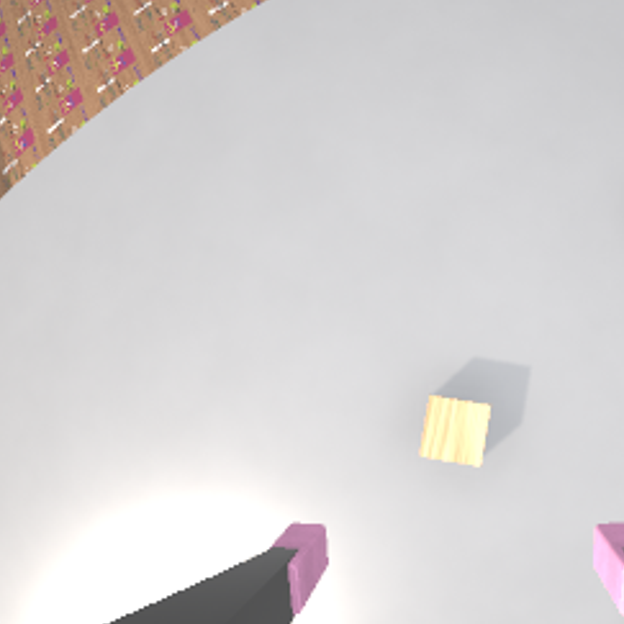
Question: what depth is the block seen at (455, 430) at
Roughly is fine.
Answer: Around 353 millimeters

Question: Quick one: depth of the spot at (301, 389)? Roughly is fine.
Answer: Around 423 millimeters

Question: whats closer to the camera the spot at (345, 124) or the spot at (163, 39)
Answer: The spot at (345, 124)

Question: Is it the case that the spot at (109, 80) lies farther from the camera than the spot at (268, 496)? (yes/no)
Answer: Yes

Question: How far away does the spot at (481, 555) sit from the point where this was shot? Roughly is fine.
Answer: Around 373 millimeters

